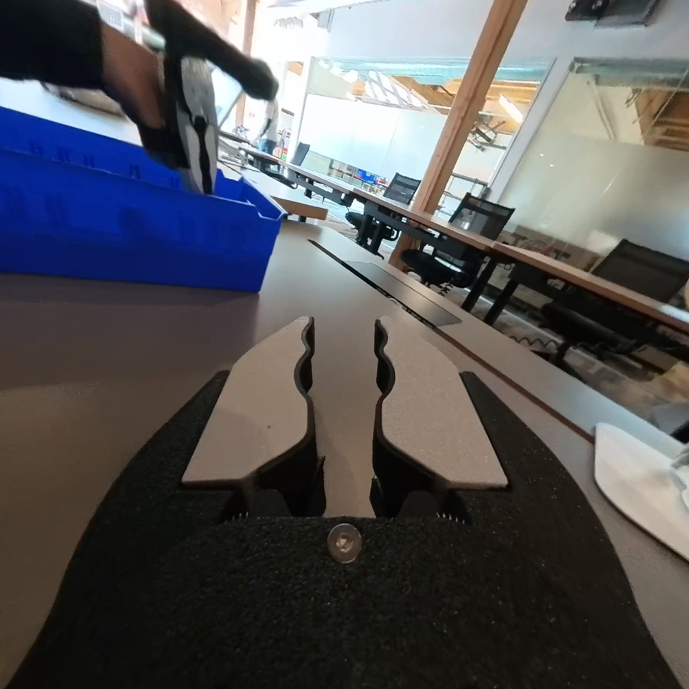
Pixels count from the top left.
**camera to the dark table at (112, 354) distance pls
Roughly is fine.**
about 21 centimeters

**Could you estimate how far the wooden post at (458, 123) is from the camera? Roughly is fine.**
about 245 centimeters

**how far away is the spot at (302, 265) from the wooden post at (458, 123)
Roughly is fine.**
about 280 centimeters

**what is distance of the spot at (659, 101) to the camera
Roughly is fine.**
about 254 centimeters

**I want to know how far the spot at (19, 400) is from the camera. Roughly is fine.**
about 16 centimeters

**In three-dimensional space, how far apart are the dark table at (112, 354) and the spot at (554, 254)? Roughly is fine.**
about 410 centimeters

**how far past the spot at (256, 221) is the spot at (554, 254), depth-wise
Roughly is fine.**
about 296 centimeters

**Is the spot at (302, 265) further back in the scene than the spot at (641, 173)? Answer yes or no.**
no

